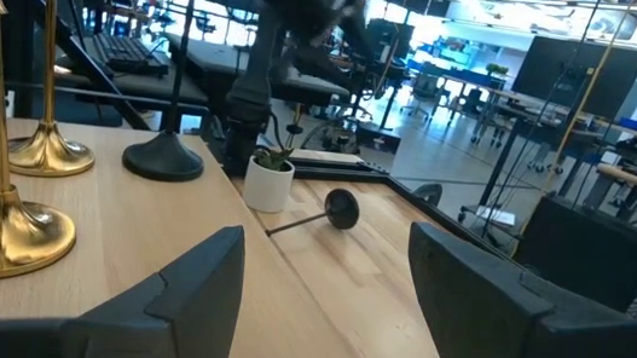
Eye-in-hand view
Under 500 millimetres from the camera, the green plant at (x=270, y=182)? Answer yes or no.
no
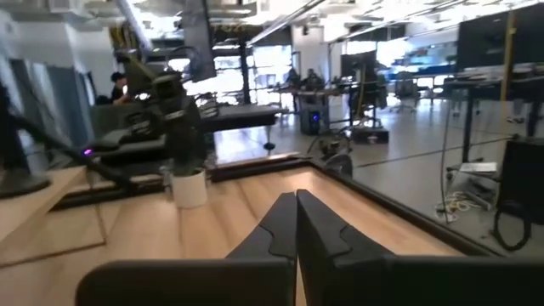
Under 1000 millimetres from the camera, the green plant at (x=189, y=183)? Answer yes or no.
yes
